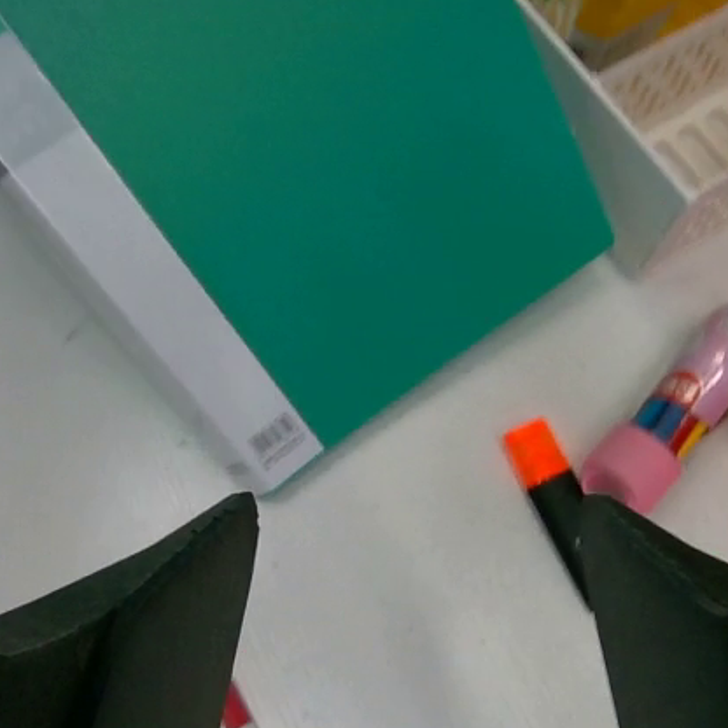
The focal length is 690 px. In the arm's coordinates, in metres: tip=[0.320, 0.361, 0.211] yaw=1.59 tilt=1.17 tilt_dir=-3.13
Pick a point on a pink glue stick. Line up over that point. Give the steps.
Pink glue stick: pixel (716, 375)
Going straight down, the gripper lands at: (408, 586)
Offset right in the image ≈ 0.158 m
Offset up in the image ≈ 0.100 m
Image right, in the arm's axes = (cos(yaw), sin(yaw)) = (cos(1.59), sin(1.59)) = (-0.019, 1.000)
Image up, in the arm's axes = (-sin(yaw), cos(yaw)) = (-1.000, -0.019)
Move = offset right × image right + offset up × image up = 0.158 × (-0.019, 1.000) + 0.100 × (-1.000, -0.019) = (-0.103, 0.156) m
New position = tip + move = (0.320, 0.361) + (-0.103, 0.156) = (0.217, 0.517) m
Distance to move = √((-0.103)² + 0.156²) = 0.187 m
Lined up before moving (within 0.02 m)? 0.187 ≥ 0.02, so no
